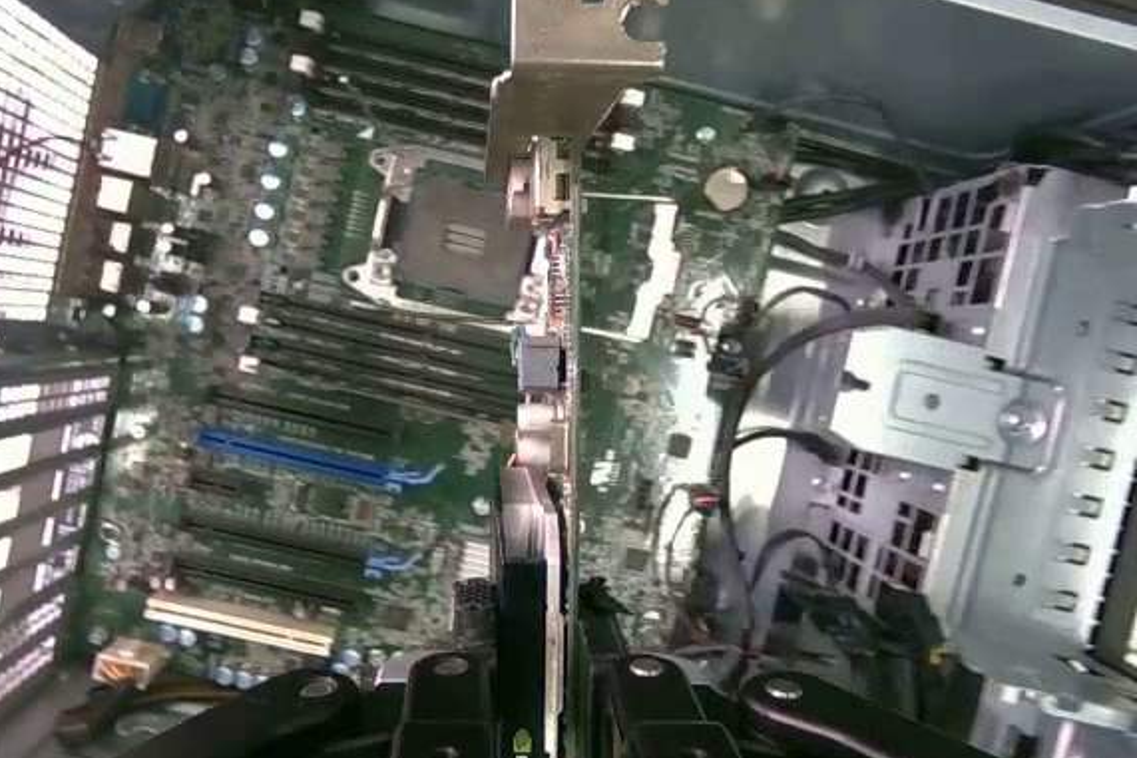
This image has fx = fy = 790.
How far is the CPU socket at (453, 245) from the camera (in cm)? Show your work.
Physical span ≈ 7.5 cm
Edges: (438, 314), (474, 157)
Span in the image = √((474 − 438)² + (314 − 157)²) = 161 px
Distance from the camera = focal length × physical span / span in the image = 790 × 7.5 / 161 = 36.8 cm
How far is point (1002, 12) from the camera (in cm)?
23.4
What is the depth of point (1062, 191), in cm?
29.4
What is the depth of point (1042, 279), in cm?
29.7
